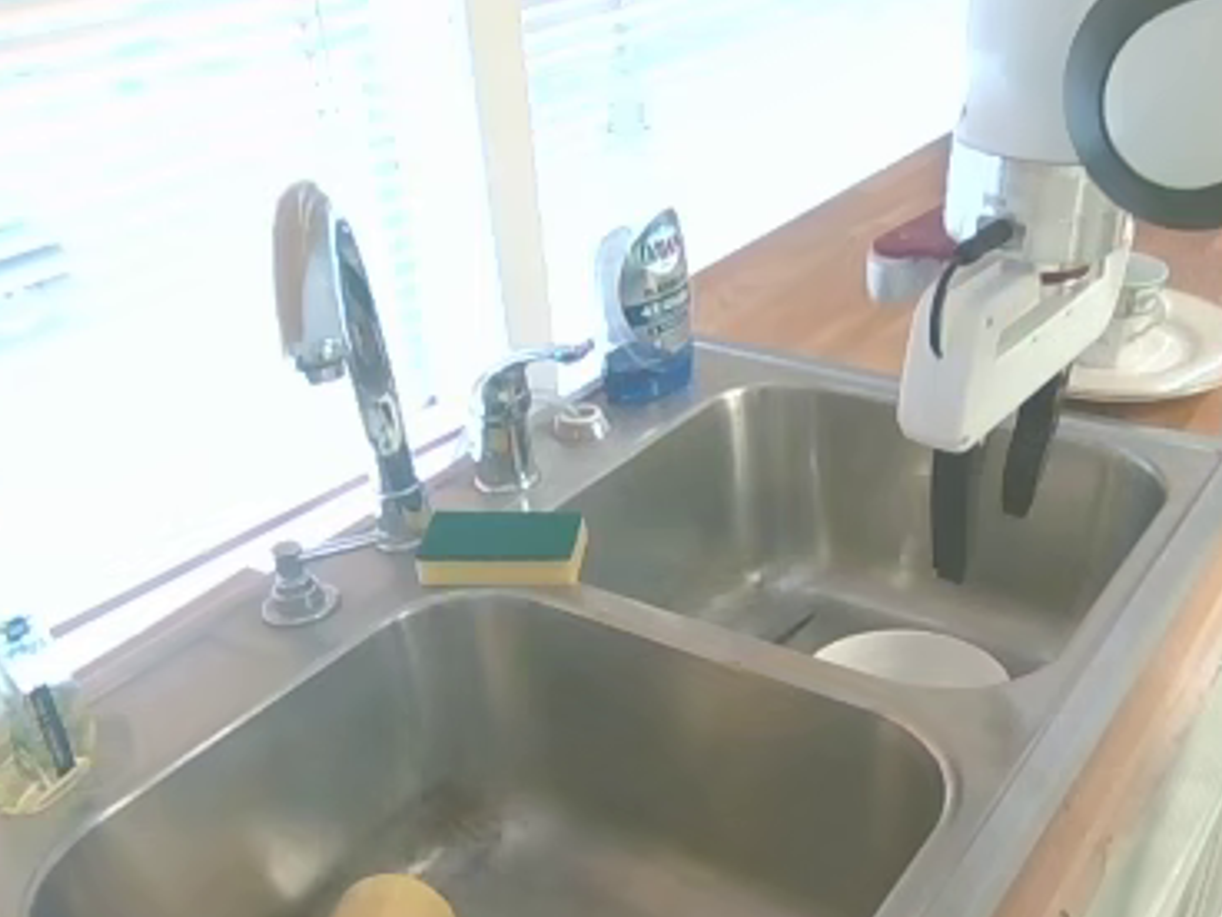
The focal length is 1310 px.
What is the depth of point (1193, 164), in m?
0.481
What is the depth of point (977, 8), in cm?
58.2
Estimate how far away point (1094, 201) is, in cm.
60.4
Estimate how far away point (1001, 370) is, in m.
0.631
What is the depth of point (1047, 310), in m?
0.665
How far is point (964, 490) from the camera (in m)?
0.674
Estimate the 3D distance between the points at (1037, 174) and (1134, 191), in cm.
9.7
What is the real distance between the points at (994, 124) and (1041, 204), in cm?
4.2
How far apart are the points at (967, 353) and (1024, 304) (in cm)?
5.6
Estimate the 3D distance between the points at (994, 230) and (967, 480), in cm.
12.5
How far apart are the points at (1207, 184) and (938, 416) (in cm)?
16.5
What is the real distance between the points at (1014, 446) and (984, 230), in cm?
17.7
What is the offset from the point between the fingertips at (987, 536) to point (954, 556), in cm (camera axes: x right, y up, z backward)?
-2.6, -1.3, 4.2
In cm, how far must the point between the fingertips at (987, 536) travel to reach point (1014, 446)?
5.6
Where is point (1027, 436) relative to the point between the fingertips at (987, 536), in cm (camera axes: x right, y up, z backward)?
2.3, 5.7, -0.2
